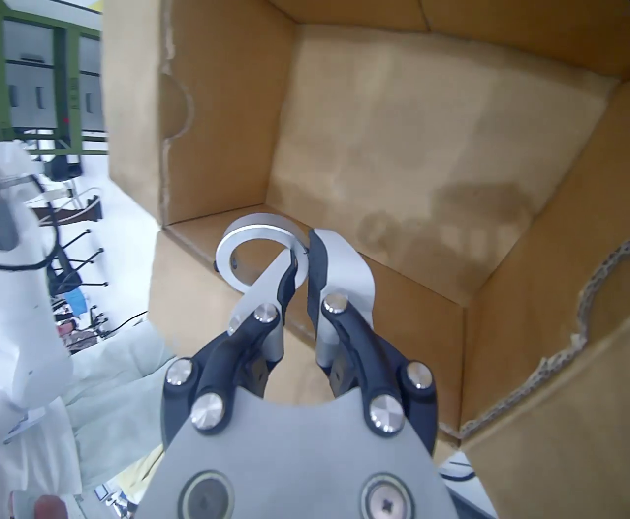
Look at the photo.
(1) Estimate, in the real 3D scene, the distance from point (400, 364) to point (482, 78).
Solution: Somewhere around 23.8 cm.
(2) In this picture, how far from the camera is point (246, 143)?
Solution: 27.2 cm, roughly.
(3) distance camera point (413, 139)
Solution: Approximately 22.1 cm.
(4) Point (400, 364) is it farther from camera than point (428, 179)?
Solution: nope
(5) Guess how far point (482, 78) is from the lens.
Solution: 17.6 cm, roughly.
